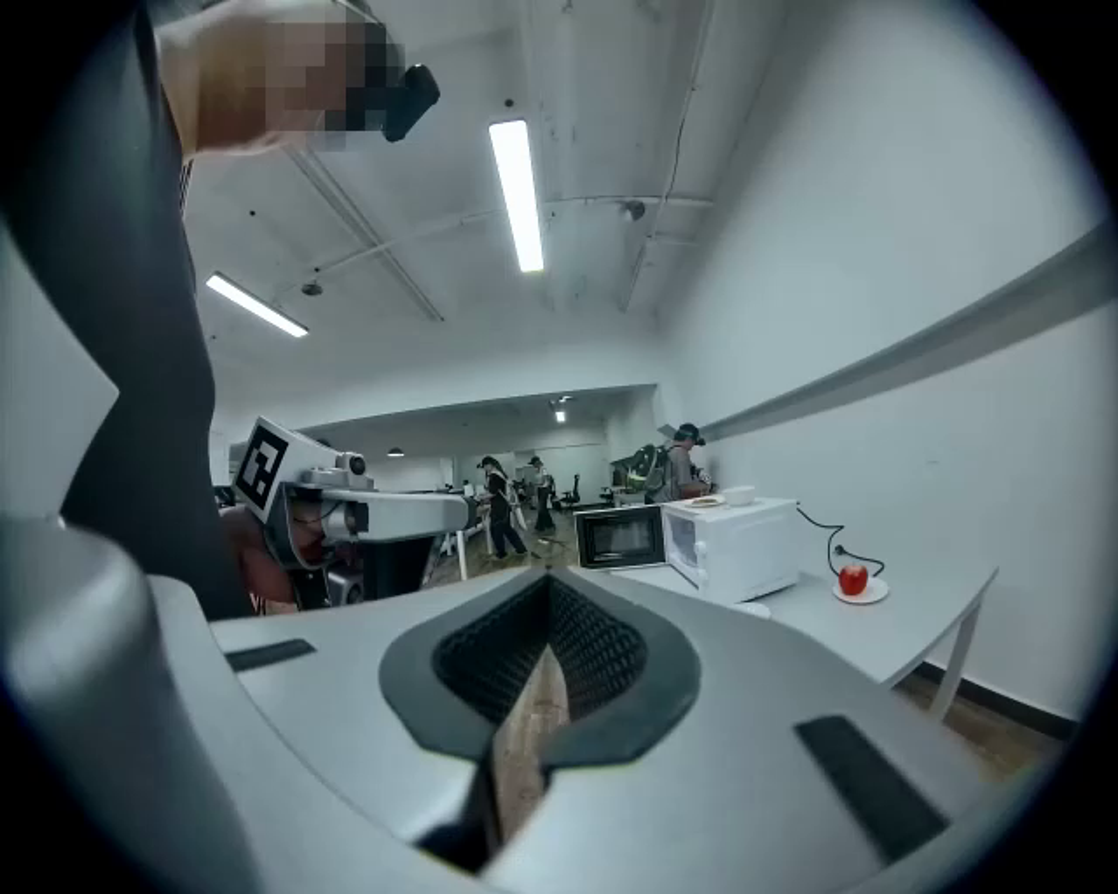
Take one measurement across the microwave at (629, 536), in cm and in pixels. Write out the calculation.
Real size ~ 35.3 cm
Endpoints: (578, 542), (663, 533)
Size in pixels = sqrt((663 - 578)**2 + (542 - 533)**2) = 85 px
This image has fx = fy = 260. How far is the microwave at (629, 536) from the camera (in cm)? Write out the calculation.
Depth = focal length * real size / size in pixels = 260 * 35.3 / 85 = 108.0 cm
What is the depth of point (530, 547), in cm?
418.7
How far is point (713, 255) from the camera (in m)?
1.720
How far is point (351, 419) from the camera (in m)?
3.301
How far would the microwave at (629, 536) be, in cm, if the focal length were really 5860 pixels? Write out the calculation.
Depth = focal length * real size / size in pixels = 5860 * 35.3 / 85 = 2433.6 cm
